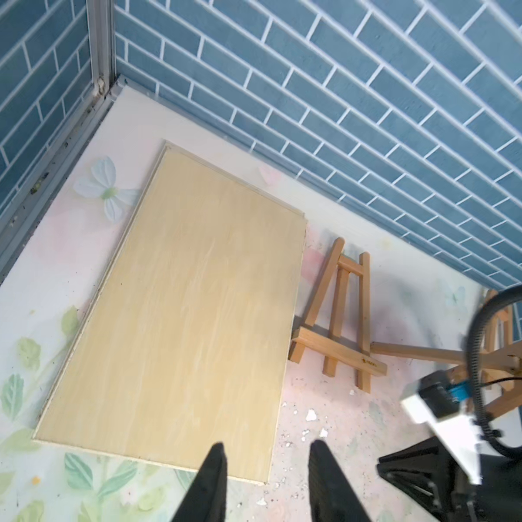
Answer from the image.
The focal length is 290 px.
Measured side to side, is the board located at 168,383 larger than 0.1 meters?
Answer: Yes
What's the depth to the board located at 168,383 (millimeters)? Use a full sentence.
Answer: Along the camera's viewing axis, the board located at 168,383 is 415 millimeters out.
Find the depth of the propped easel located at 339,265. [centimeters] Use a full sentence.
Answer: From where the picture was taken, the propped easel located at 339,265 is about 63 centimeters away.
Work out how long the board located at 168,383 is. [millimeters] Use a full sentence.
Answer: The longest measurement of the board located at 168,383 is around 469 millimeters.
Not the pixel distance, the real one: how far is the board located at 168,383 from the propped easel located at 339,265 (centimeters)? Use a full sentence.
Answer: The vector from the board located at 168,383 to the propped easel located at 339,265 has a length of 40 centimeters.
